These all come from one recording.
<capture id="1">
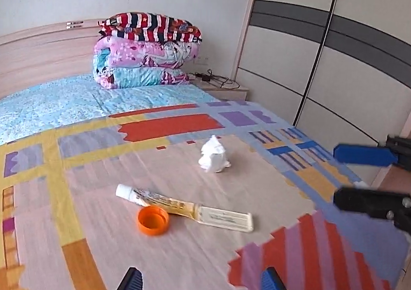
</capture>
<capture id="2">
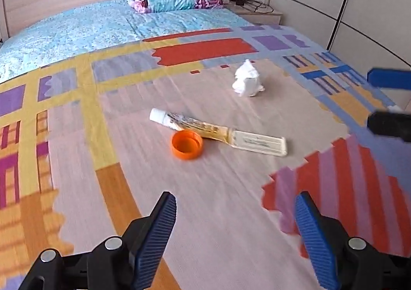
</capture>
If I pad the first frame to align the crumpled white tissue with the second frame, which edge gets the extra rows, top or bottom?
Bottom

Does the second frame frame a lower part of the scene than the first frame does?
Yes

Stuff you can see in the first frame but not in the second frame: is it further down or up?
Up

